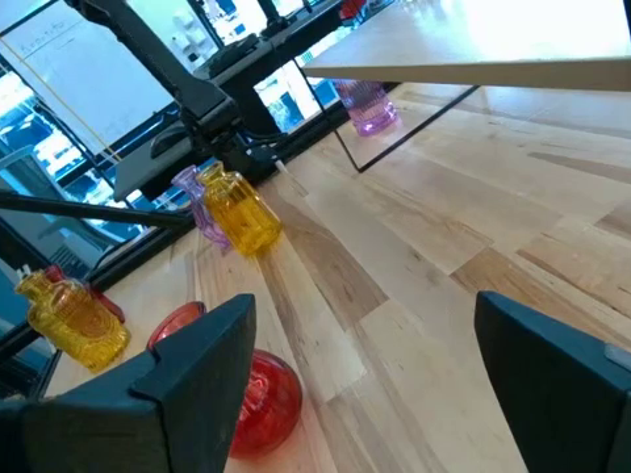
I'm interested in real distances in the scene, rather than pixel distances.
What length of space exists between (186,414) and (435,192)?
38.1 centimetres

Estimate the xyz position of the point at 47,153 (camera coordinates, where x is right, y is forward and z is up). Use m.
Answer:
(-2.033, 3.282, 0.635)

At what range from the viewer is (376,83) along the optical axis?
601 millimetres

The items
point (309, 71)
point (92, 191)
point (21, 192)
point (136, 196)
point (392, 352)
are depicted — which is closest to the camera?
point (392, 352)

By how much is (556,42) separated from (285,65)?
40.33 inches

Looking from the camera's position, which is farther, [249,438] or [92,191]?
[92,191]

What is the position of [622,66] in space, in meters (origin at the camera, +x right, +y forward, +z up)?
(0.098, 0.131, 0.054)

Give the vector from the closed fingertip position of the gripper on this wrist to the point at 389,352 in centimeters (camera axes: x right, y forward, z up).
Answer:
(3.7, 18.1, -6.1)

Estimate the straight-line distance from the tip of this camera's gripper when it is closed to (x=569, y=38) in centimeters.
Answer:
13.9

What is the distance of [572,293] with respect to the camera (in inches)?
9.75

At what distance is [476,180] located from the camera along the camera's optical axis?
39.2 cm

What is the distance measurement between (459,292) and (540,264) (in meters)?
0.056

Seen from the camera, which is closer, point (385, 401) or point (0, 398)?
point (385, 401)

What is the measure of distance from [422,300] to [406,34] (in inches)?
7.96

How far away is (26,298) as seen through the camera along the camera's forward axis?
0.479 m

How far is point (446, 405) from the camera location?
23.8cm

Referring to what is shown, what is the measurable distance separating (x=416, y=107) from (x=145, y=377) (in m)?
0.621

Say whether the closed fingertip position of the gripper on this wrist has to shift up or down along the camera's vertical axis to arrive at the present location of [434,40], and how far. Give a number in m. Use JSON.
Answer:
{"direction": "up", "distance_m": 0.143}

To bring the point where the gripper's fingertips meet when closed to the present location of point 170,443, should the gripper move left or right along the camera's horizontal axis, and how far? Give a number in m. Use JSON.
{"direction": "left", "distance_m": 0.035}

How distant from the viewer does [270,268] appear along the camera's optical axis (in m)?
0.476

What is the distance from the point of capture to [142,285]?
25.69 inches

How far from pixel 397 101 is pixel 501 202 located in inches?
15.08

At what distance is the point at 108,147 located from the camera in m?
3.228

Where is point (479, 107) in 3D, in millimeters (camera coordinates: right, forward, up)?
(198, 509, 157)

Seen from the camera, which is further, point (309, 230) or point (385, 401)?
point (309, 230)

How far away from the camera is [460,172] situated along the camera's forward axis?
0.416 m

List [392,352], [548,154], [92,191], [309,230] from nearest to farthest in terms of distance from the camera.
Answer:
[392,352]
[548,154]
[309,230]
[92,191]
